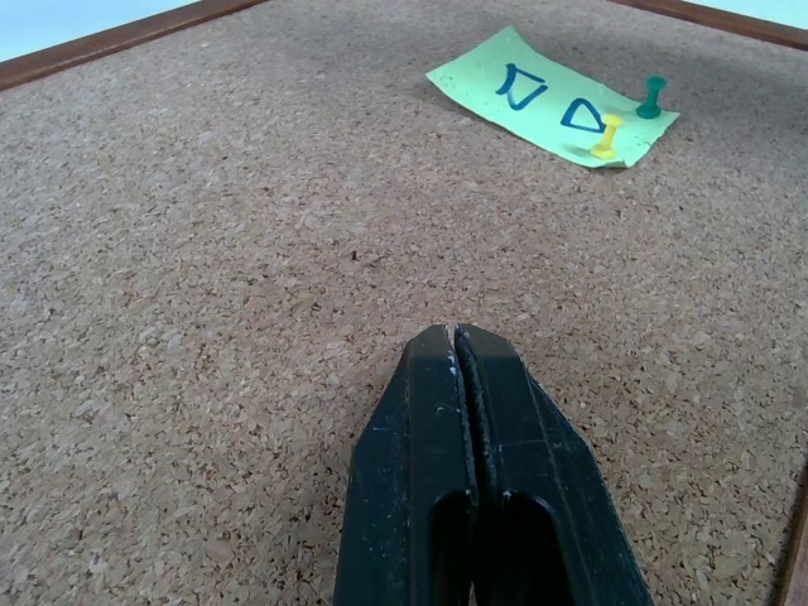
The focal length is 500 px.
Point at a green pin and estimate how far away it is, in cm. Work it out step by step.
Position in the image: (653, 96)
Opposite edges: (645, 119), (660, 76)
Size in pixels = sqrt((660 - 645)**2 + (119 - 76)**2) = 46 px
True size ~ 1.6 cm
Distance = focal length * true size / size in pixels = 500 * 1.6 / 46 = 17.4 cm
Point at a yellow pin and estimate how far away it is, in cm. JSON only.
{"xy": [607, 138], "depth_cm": 16.5}
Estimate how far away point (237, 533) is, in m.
0.086
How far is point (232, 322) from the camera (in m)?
0.113
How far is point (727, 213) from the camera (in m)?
0.142
